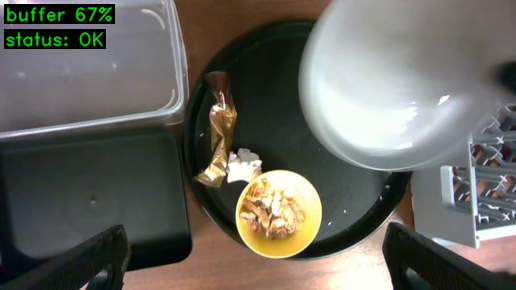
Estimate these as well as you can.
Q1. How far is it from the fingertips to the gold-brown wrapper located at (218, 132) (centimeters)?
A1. 28.0 cm.

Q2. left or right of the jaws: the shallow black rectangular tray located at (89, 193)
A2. Left.

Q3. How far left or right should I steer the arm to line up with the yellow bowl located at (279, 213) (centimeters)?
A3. Right by 3.1 cm.

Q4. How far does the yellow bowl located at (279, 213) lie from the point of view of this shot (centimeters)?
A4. 38.4 cm.

